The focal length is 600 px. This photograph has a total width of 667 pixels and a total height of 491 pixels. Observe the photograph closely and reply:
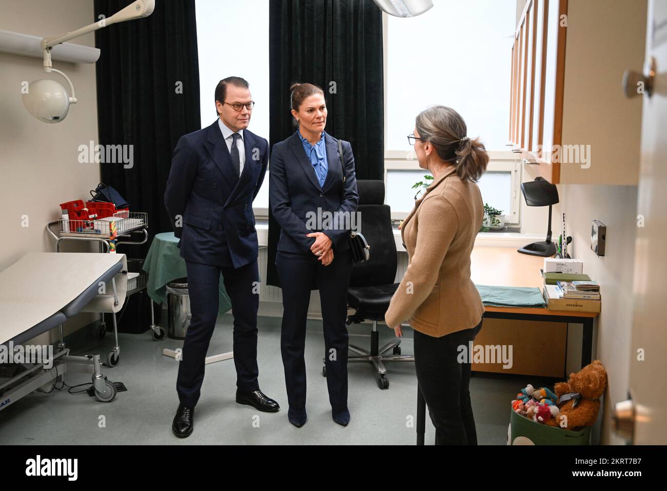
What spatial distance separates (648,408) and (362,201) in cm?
317

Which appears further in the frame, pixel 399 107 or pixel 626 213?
pixel 399 107

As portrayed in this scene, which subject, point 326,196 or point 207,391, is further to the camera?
point 207,391

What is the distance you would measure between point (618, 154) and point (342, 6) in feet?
9.19

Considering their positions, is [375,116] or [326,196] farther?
[375,116]

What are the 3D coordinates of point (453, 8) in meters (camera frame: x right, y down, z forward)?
(0.83, -1.62, 4.14)

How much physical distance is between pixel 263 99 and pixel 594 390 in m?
3.21

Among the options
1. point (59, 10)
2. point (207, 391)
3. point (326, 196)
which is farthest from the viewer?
point (59, 10)

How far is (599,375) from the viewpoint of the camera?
7.41 ft

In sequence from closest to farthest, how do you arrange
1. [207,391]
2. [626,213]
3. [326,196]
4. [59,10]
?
1. [626,213]
2. [326,196]
3. [207,391]
4. [59,10]

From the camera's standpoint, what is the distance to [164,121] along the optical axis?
4430 mm

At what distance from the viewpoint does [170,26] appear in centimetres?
432

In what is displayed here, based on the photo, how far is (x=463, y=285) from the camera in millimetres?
1974

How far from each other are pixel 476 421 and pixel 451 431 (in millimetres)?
1063

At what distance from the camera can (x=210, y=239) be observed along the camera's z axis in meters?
2.83

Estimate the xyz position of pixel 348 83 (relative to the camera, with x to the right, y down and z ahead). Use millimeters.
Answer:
(104, -1109, 4137)

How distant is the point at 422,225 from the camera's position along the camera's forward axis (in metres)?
1.88

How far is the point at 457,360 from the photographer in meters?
1.99

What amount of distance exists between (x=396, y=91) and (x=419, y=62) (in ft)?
0.84

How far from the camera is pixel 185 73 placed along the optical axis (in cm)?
436

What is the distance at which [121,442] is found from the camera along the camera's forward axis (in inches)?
109

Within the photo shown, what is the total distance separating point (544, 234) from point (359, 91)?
159 cm

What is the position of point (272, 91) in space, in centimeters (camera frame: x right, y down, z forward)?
(-43, -108, 425)
